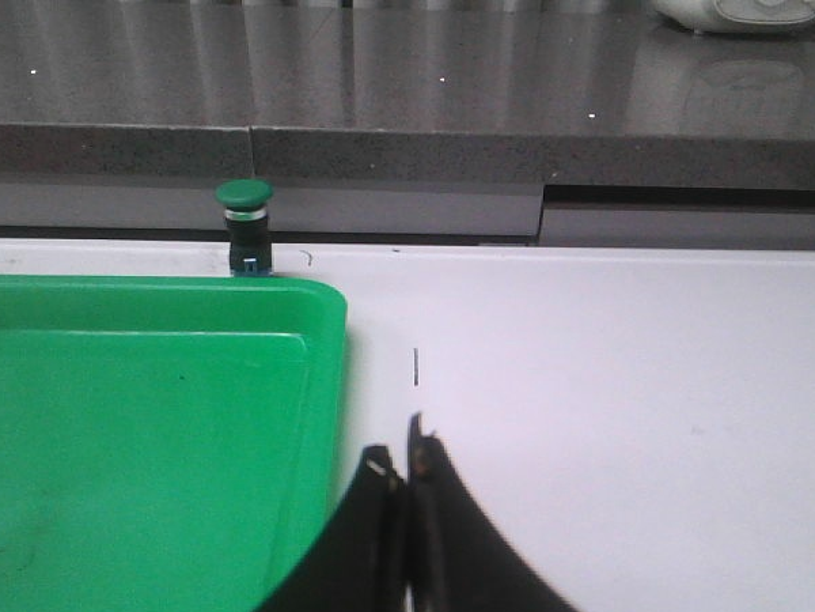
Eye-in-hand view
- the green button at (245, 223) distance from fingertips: 0.352 metres
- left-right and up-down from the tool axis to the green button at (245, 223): 0.103 metres to the left and 0.031 metres down
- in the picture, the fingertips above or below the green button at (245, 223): below
